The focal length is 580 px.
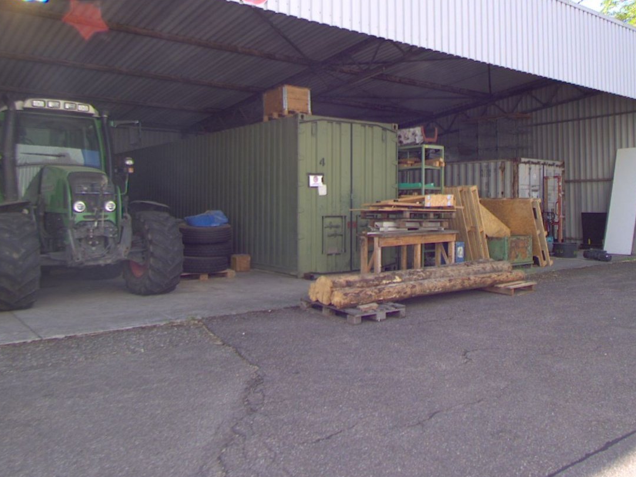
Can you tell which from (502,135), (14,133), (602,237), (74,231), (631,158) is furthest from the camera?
(502,135)

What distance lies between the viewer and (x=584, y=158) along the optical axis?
55.9 feet

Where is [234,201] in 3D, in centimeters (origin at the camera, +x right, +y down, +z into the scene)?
(-174, -77, 1231)

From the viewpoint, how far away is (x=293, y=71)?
16.1 metres

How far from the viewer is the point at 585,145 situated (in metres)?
17.0

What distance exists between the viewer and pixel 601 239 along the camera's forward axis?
54.6 ft

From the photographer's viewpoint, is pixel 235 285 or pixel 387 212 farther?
pixel 387 212

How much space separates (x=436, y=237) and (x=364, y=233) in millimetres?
1516

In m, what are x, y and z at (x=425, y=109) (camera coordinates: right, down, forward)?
(4.07, -4.70, 21.59)

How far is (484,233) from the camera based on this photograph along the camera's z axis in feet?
37.8

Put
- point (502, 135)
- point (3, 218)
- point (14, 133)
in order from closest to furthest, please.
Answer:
point (3, 218) < point (14, 133) < point (502, 135)

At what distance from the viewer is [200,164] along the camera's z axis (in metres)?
13.6

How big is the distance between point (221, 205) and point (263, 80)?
5.52 m

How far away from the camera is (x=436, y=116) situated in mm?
21699

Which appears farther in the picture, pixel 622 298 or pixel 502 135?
pixel 502 135

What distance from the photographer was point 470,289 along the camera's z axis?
9.05 metres

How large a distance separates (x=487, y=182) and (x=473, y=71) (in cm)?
329

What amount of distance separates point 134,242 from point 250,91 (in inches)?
388

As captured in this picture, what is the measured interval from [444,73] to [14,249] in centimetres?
1320

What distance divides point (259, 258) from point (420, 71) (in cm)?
857

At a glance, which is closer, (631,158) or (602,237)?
(631,158)

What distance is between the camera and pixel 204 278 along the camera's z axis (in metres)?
10.6

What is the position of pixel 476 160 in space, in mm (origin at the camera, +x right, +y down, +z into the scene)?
(4734, -2236, 17043)
